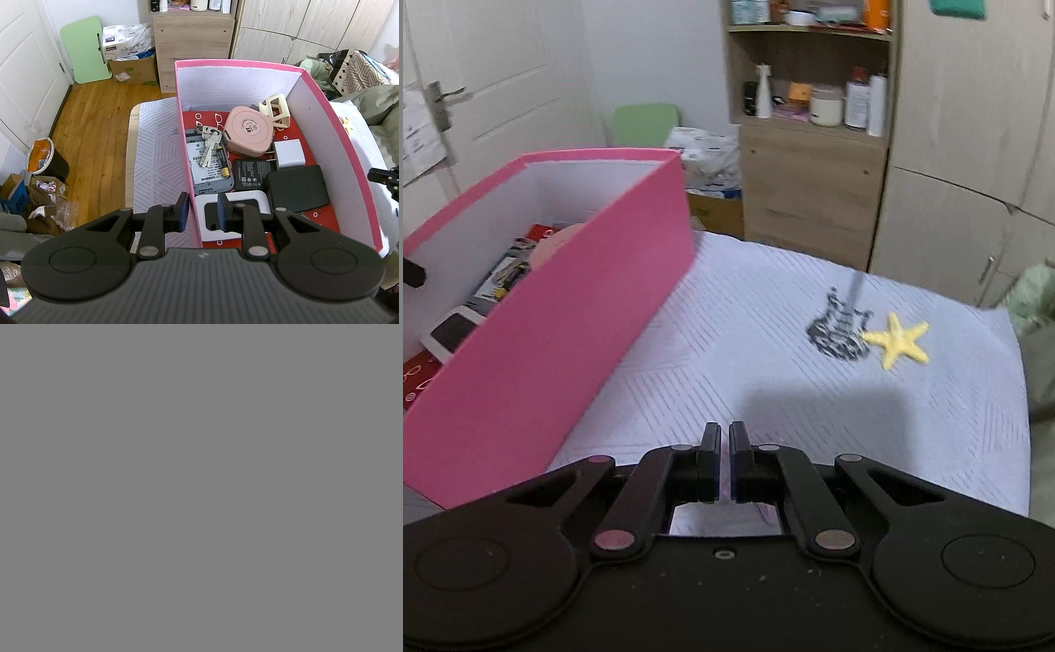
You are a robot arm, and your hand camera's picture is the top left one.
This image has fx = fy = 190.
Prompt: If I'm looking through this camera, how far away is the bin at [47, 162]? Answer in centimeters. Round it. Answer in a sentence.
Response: The bin at [47, 162] lies at roughly 73 cm from the camera.

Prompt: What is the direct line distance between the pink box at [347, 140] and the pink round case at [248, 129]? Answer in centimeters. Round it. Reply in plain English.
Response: Straight-line distance, the pink box at [347, 140] to the pink round case at [248, 129]: 14 cm.

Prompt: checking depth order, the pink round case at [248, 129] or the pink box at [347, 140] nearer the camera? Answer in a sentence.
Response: Comparing the pink round case at [248, 129] with the pink box at [347, 140], the nearer to the camera is the pink box.

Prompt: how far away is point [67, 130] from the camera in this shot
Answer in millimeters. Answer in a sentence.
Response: From where the picture was taken, point [67, 130] is about 1074 mm away.

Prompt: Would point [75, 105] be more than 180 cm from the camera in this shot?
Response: no

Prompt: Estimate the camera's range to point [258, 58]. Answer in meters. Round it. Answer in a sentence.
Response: From the viewpoint of this photo, point [258, 58] is 1.03 m away.

